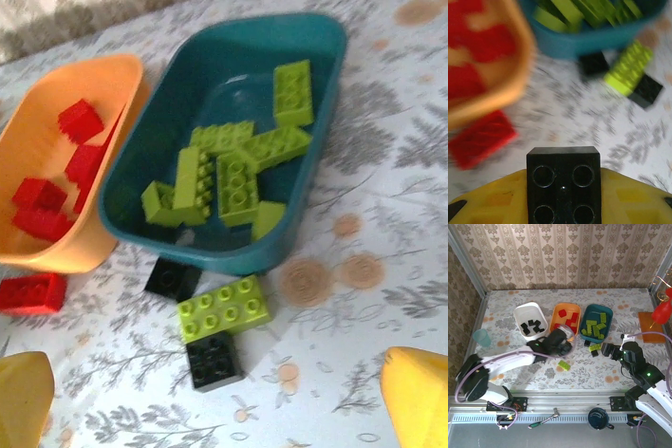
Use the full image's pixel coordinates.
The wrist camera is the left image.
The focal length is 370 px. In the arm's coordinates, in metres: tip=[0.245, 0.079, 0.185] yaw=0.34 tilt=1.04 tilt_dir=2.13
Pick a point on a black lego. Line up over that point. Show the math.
Black lego: at (211, 361)
Where the gripper would land: (312, 420)
Error right in the picture ≈ -0.058 m
Error up in the picture ≈ 0.037 m
Picture right, in the arm's axes = (cos(yaw), sin(yaw)) = (cos(0.34), sin(0.34)) = (0.943, 0.333)
Picture up, in the arm's axes = (-sin(yaw), cos(yaw)) = (-0.333, 0.943)
Move = error right · picture right + error up · picture up = -0.058 · (0.943, 0.333) + 0.037 · (-0.333, 0.943) = (-0.067, 0.016) m
Target = tip + move = (0.245, 0.079) + (-0.067, 0.016) = (0.178, 0.095) m
Length of the move = √((-0.067)² + 0.016²) = 0.069 m
Lined up before the move (within 0.02 m)? 0.069 ≥ 0.02, so no
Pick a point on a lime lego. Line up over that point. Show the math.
Lime lego: at (224, 307)
Where the gripper would land: (312, 420)
Error right in the picture ≈ -0.048 m
Error up in the picture ≈ 0.075 m
Picture right, in the arm's axes = (cos(yaw), sin(yaw)) = (cos(0.34), sin(0.34)) = (0.943, 0.333)
Picture up, in the arm's axes = (-sin(yaw), cos(yaw)) = (-0.333, 0.943)
Move = error right · picture right + error up · picture up = -0.048 · (0.943, 0.333) + 0.075 · (-0.333, 0.943) = (-0.070, 0.055) m
Target = tip + move = (0.245, 0.079) + (-0.070, 0.055) = (0.175, 0.134) m
Length of the move = √((-0.070)² + 0.055²) = 0.089 m
Lined up before the move (within 0.02 m)? 0.089 ≥ 0.02, so no
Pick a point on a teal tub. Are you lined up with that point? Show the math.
Teal tub: at (219, 256)
Where the gripper would land: (312, 420)
Error right in the picture ≈ -0.034 m
Error up in the picture ≈ 0.089 m
Picture right, in the arm's axes = (cos(yaw), sin(yaw)) = (cos(0.34), sin(0.34)) = (0.943, 0.333)
Picture up, in the arm's axes = (-sin(yaw), cos(yaw)) = (-0.333, 0.943)
Move = error right · picture right + error up · picture up = -0.034 · (0.943, 0.333) + 0.089 · (-0.333, 0.943) = (-0.062, 0.073) m
Target = tip + move = (0.245, 0.079) + (-0.062, 0.073) = (0.183, 0.152) m
Length of the move = √((-0.062)² + 0.073²) = 0.096 m
Lined up (within 0.02 m)? 0.096 ≥ 0.02, so no
